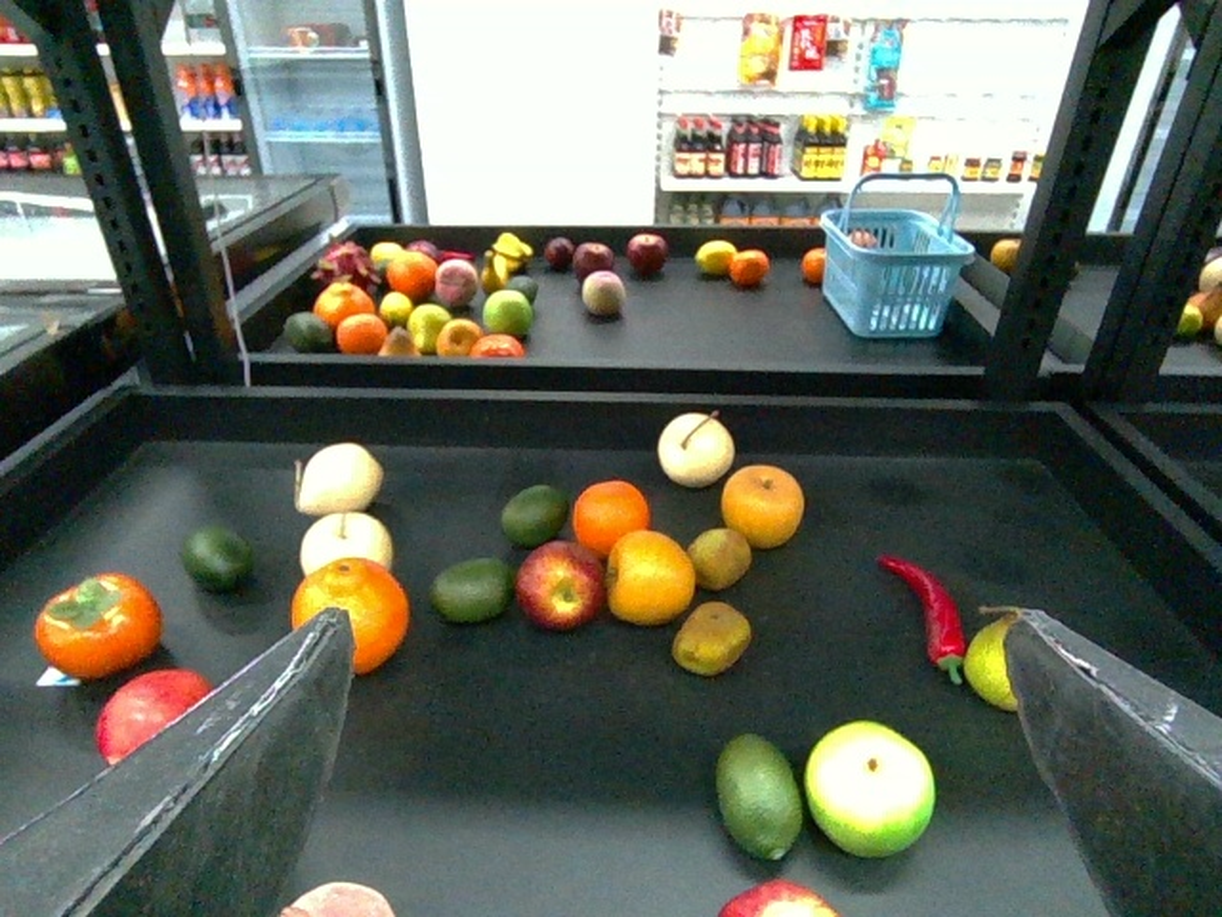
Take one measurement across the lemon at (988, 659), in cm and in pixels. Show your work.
Real size: about 6.5 cm
Edge pixels: (988, 624), (990, 704)
Size in the image = sqrt((990 - 988)^2 + (704 - 624)^2) = 80 px
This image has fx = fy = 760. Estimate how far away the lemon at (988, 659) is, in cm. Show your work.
Depth = focal length * real size / size in the image = 760 * 6.5 / 80 = 61.8 cm
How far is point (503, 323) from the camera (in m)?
1.314
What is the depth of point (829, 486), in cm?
89.8
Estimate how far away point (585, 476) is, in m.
0.918
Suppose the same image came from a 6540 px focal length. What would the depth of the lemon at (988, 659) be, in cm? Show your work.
Depth = focal length * real size / size in the image = 6540 * 6.5 / 80 = 531.4 cm
